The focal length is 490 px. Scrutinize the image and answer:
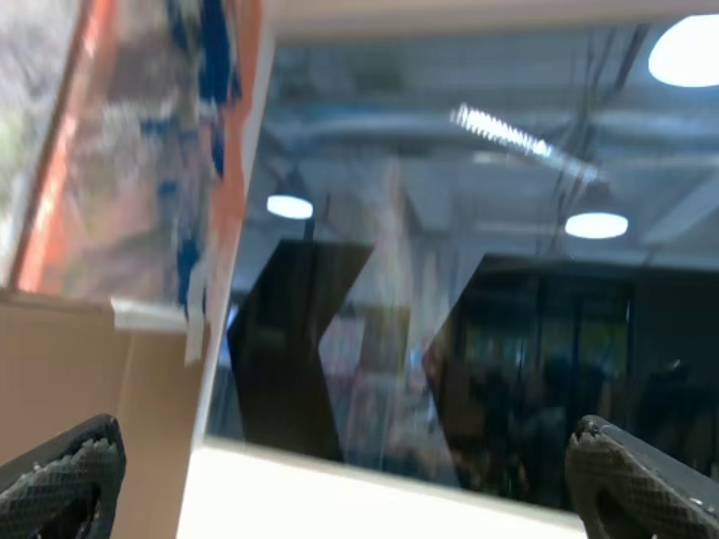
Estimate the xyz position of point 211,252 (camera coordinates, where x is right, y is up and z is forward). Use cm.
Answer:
(-29.4, 3.4, 95.9)

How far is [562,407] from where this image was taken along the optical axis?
83.3cm

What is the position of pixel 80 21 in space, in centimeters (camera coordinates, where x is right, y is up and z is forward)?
(-36.7, 32.5, 61.8)

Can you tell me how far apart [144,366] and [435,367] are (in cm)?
50.8

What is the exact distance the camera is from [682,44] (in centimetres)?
85.6

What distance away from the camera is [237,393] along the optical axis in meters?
0.986

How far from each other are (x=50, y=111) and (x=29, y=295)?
0.231 m

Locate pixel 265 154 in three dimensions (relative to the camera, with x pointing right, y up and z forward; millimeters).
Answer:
(-212, 258, 1091)

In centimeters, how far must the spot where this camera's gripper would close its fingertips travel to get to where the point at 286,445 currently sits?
90.7

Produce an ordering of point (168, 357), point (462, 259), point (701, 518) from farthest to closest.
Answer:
point (462, 259)
point (168, 357)
point (701, 518)

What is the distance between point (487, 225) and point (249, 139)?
54.1 centimetres

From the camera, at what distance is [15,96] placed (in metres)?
0.545

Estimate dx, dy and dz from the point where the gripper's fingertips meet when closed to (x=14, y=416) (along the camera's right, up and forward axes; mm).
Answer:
(-416, -146, 476)

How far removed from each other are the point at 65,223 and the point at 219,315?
1.370 feet

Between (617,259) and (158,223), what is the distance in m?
0.792

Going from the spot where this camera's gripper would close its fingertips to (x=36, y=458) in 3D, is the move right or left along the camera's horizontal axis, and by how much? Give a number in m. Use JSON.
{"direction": "left", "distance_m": 0.044}

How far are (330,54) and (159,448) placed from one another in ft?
2.921

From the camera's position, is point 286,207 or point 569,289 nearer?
point 569,289

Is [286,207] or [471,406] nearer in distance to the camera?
[471,406]

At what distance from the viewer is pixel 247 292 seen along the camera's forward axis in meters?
1.030

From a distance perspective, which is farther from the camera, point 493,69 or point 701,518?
point 493,69

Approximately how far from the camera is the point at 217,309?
99.1 centimetres

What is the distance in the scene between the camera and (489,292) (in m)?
0.906

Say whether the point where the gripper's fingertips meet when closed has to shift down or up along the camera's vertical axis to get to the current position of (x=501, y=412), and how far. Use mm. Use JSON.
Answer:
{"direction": "down", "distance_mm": 216}

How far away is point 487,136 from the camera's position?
97.0cm

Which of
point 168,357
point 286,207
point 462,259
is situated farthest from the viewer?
point 286,207

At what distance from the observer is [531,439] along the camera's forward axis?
0.835 m
